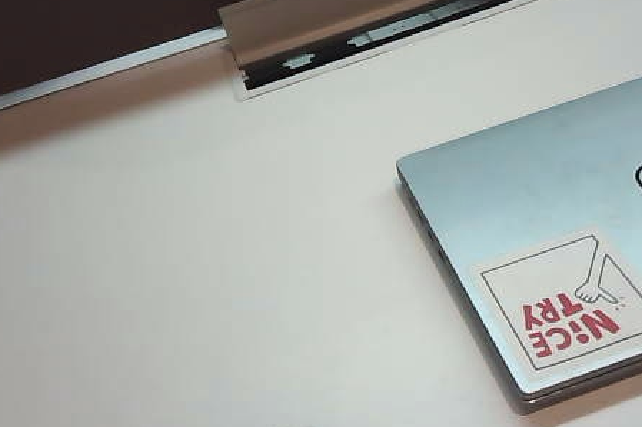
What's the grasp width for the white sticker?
8.5 centimetres
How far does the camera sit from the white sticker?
It's about 38.5 centimetres away.
